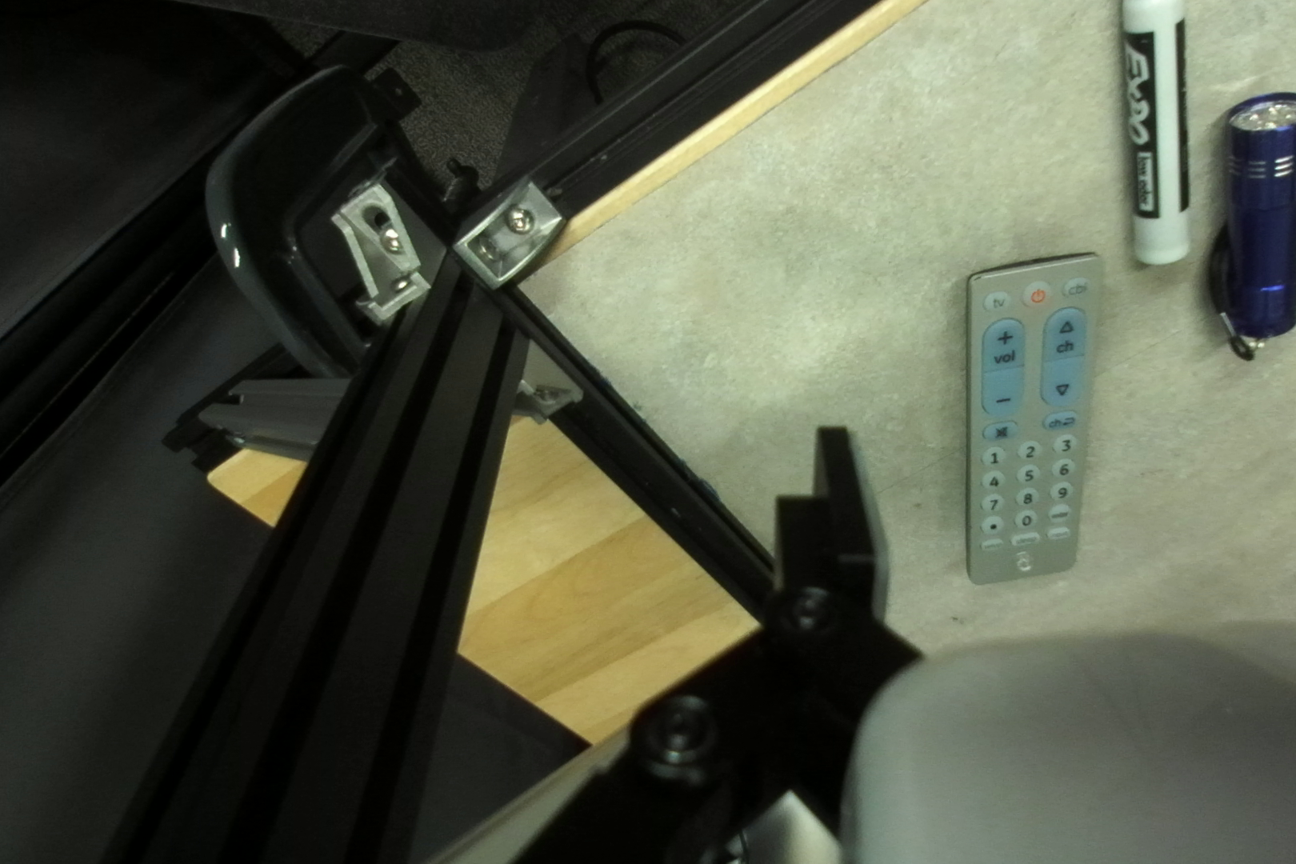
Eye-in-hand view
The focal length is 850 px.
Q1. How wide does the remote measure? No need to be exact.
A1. 47 mm

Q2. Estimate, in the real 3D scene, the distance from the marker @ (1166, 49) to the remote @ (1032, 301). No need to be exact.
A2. 88 mm

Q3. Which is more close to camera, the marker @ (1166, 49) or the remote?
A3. the marker

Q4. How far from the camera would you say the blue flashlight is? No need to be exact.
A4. 306 mm

